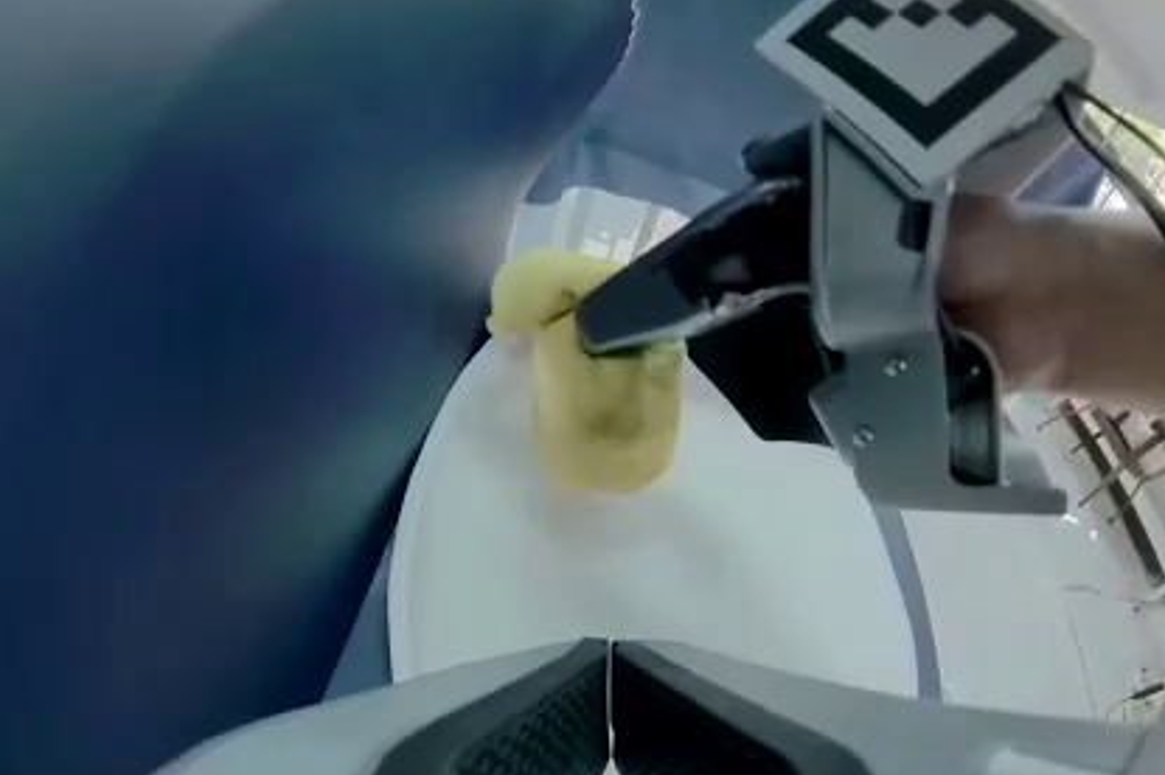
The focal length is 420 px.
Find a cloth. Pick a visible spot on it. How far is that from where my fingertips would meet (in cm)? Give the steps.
Where the fingertips would meet: at (635, 629), depth: about 11.0 cm
Cloth: at (607, 383), depth: about 17.9 cm
Forward = object depth - fingertip depth = 17.9 - 11.0 = 6.9 cm
Right of the fingertips: about -0.7 cm
Down from the fingertips: about -7.6 cm
Total distance = sqrt(forward^2 + right^2 + down^2) = sqrt(6.9^2 + (-0.7)^2 + (-7.6)^2) = 10.3 cm
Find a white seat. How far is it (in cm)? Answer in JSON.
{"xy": [666, 568], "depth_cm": 21.3}
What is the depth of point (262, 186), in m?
0.079
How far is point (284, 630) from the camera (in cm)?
12.0
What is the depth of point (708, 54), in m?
0.276
